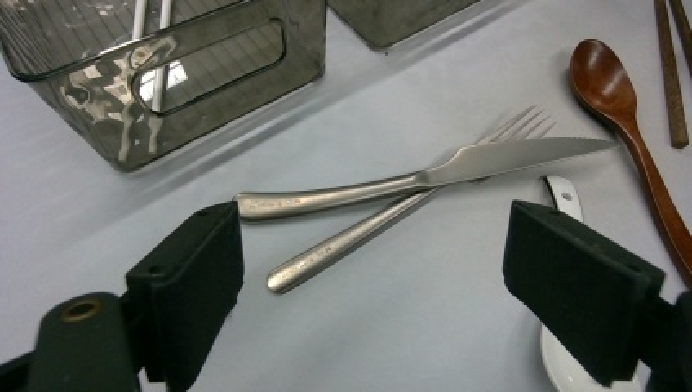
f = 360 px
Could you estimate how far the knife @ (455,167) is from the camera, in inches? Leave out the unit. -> 8.3
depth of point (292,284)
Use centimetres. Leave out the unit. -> 18.7
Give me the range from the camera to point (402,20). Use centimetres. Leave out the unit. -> 25.0
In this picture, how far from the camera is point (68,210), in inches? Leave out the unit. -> 7.9
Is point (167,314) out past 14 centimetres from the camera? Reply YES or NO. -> NO
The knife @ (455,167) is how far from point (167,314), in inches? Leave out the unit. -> 7.1
